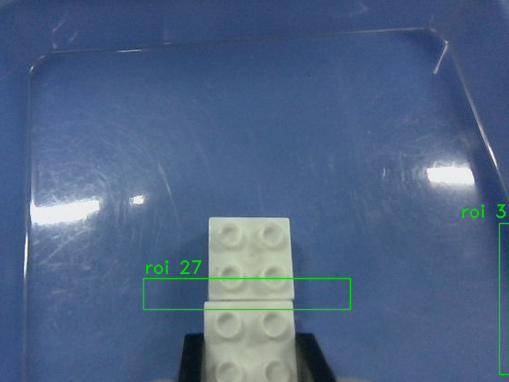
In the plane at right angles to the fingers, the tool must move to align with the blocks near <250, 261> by 0 mm to the right and 38 mm up.
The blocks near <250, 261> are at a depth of 159 mm.
